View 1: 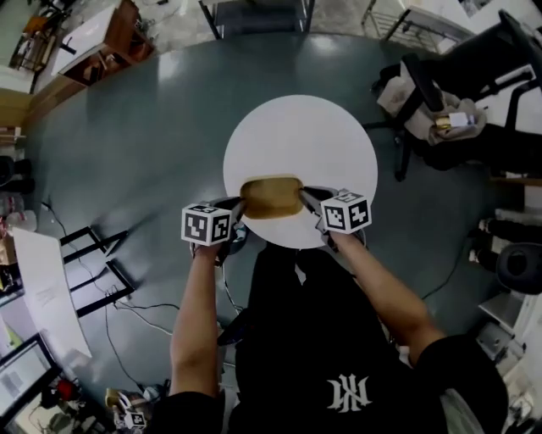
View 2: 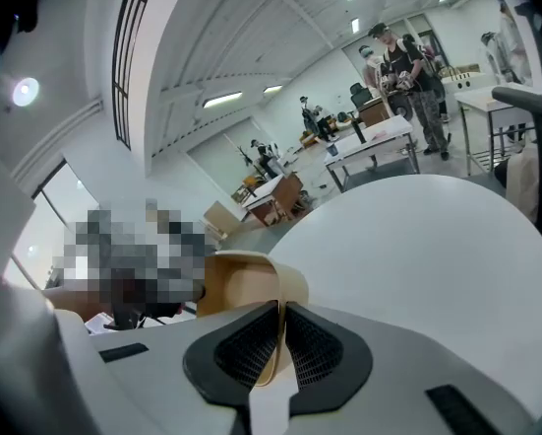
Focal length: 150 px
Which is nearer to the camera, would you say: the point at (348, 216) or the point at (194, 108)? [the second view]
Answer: point at (348, 216)
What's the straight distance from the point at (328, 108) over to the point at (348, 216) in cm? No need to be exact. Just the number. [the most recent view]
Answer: 672
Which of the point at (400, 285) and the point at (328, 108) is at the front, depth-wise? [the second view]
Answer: point at (400, 285)
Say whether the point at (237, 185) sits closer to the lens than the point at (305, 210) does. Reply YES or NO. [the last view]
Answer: NO
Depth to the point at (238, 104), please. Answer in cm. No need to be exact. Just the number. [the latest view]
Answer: 469
